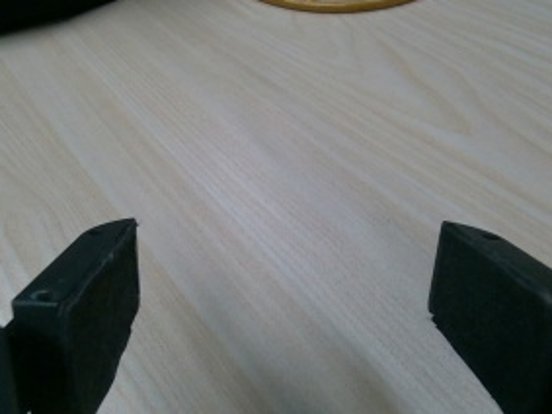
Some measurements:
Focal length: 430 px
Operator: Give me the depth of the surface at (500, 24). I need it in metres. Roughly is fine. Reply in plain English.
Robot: Along the camera's viewing axis, the surface at (500, 24) is 0.22 m out.
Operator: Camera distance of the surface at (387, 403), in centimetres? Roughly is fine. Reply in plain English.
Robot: In this image, the depth of the surface at (387, 403) is roughly 12 cm.
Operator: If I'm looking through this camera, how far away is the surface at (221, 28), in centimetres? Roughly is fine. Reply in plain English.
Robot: The estimated depth of the surface at (221, 28) from the camera is 23 cm.
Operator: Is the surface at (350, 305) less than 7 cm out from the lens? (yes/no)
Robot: No
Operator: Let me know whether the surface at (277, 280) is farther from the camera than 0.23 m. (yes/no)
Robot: No
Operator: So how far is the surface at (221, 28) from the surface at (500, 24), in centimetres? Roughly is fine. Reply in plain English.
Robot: The vector from the surface at (221, 28) to the surface at (500, 24) has a length of 14 cm.
